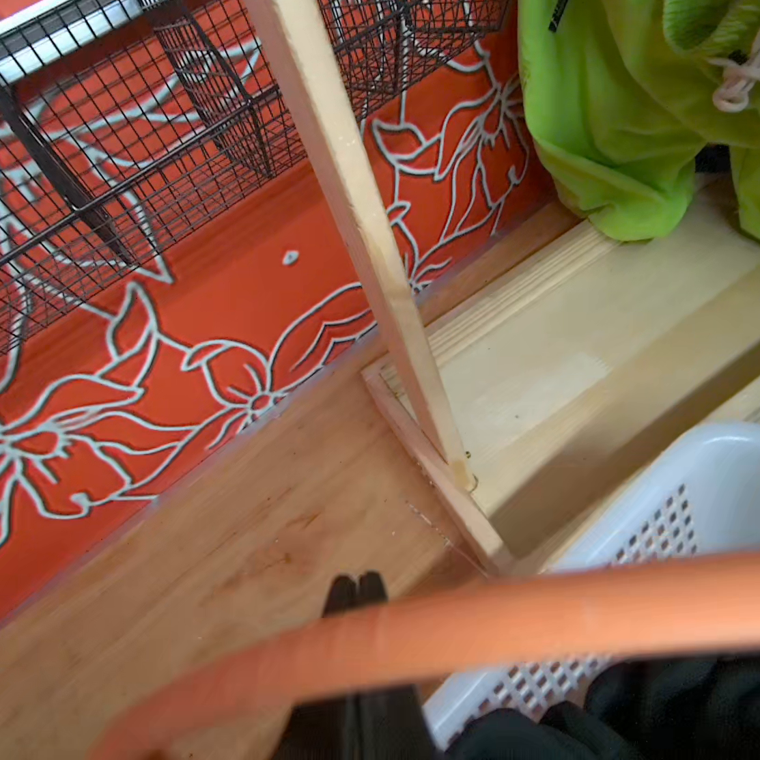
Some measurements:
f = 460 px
Prompt: how much distance between gripper fingers and the white basket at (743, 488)
Response: 28.7 cm.

